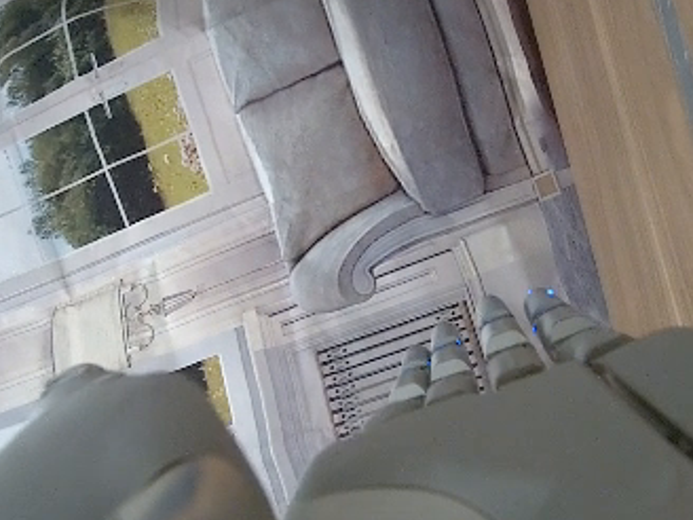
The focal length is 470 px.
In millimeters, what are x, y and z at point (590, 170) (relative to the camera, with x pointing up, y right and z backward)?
(80, 239, -447)

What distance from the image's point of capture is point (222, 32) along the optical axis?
1.961ft

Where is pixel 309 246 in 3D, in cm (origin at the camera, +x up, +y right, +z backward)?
(1.5, -4.3, -57.5)

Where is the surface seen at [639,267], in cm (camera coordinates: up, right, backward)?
(-0.6, 25.0, -38.6)

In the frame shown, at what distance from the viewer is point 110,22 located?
0.64 m

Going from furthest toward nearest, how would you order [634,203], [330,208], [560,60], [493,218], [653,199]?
1. [330,208]
2. [493,218]
3. [560,60]
4. [634,203]
5. [653,199]

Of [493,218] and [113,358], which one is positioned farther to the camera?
[113,358]

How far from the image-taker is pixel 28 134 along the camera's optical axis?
0.66 metres

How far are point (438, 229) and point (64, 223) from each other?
0.49 meters

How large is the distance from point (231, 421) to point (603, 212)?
45.6 cm

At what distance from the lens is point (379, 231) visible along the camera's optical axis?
1.822 feet

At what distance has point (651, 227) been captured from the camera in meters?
0.35

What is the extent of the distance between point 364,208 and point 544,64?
25.3 centimetres

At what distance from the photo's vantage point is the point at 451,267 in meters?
0.53

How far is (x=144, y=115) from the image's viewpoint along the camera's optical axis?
0.62 metres

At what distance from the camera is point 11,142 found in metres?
0.66

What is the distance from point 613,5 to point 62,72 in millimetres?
650

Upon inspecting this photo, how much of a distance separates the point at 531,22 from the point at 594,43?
0.18m

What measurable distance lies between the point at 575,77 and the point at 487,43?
0.14 meters

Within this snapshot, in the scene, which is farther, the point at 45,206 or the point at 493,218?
the point at 45,206

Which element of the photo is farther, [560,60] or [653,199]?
[560,60]

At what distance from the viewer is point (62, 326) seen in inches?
25.51

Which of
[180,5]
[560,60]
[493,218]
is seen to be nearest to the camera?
[560,60]
